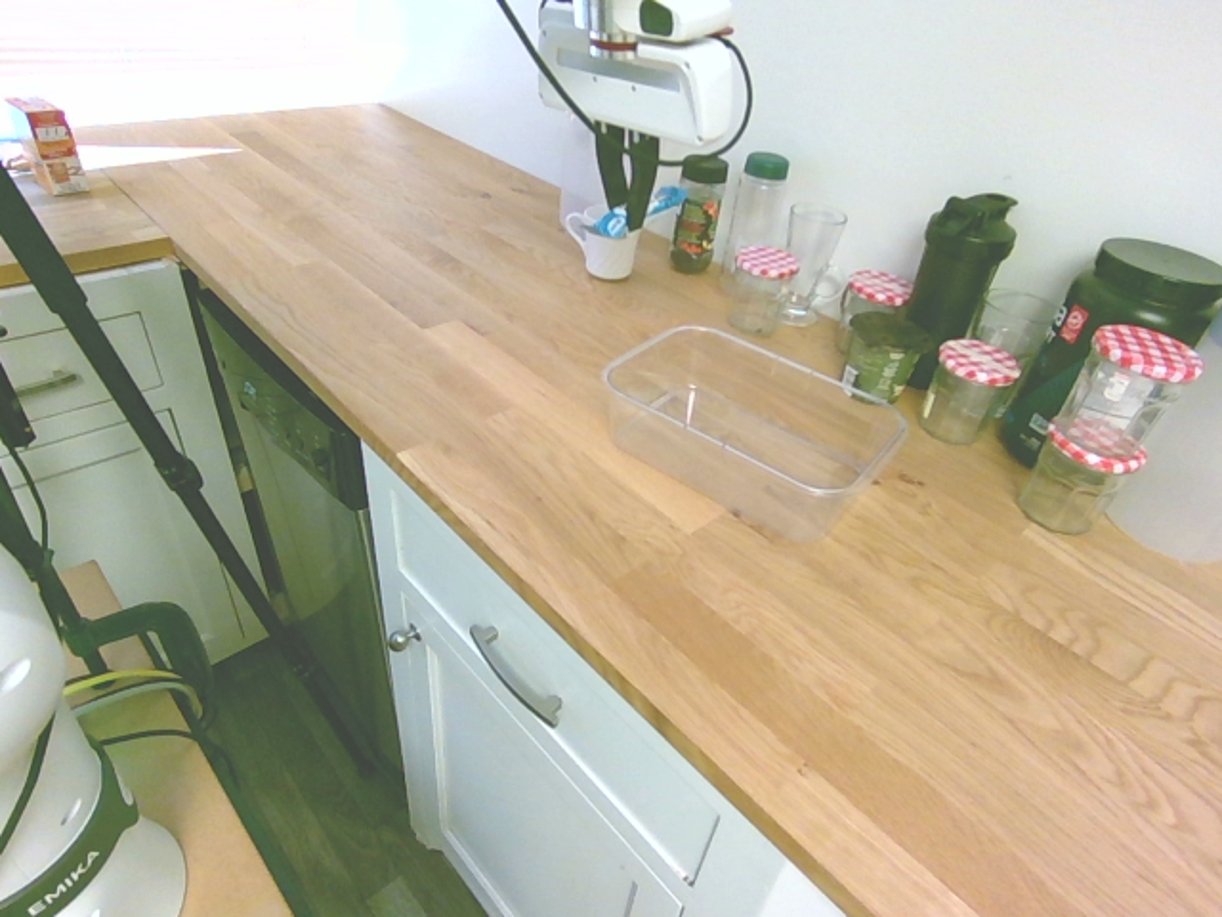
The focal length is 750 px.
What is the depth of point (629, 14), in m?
0.587
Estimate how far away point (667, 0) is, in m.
0.575
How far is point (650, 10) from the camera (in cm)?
57.6
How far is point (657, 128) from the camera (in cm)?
64.7
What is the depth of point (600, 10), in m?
0.596
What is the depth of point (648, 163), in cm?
69.5
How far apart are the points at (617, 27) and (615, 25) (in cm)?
0.2
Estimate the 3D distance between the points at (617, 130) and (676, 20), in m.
0.136
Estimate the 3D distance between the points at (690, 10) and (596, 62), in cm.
11.3
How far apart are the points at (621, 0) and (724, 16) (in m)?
0.083
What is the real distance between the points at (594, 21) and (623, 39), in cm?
2.7
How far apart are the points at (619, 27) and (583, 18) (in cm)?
3.8
